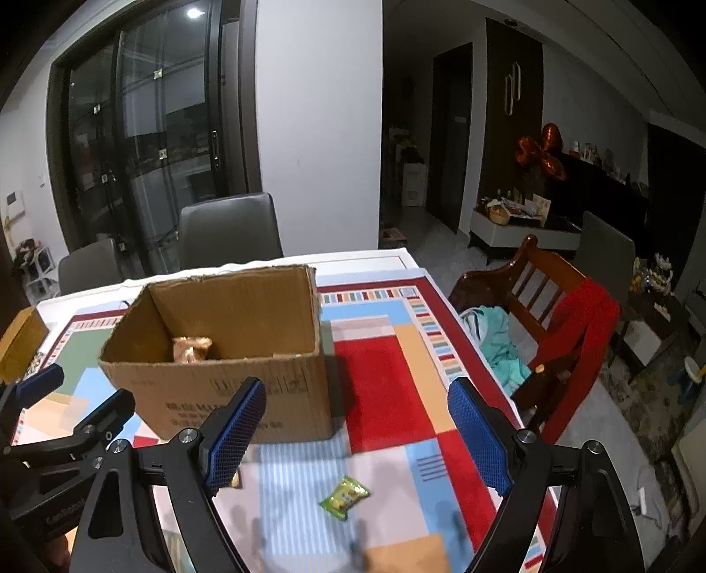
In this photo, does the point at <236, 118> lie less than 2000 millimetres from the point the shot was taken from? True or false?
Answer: True
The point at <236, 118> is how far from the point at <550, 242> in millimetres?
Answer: Approximately 2655 millimetres.
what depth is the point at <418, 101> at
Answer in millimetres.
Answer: I'd estimate 2797 millimetres.
